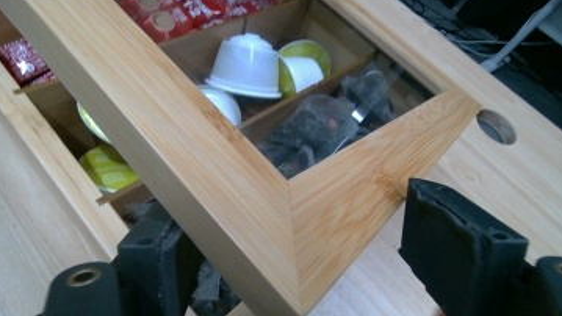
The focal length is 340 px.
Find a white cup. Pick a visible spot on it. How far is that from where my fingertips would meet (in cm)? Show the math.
Where the fingertips would meet: at (303, 198), depth ≈ 11.2 cm
White cup: at (246, 69), depth ≈ 21.1 cm
Forward = object depth − fingertip depth = 21.1 − 11.2 = 9.9 cm
Right of the fingertips ≈ -2.7 cm
Down from the fingertips ≈ -7.4 cm
Total distance = √(forward² + right² + down²) = √(9.9² + (-2.7)² + (-7.4)²) = 12.7 cm
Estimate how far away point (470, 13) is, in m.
1.796
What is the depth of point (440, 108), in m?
0.198
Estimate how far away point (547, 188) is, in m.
0.337
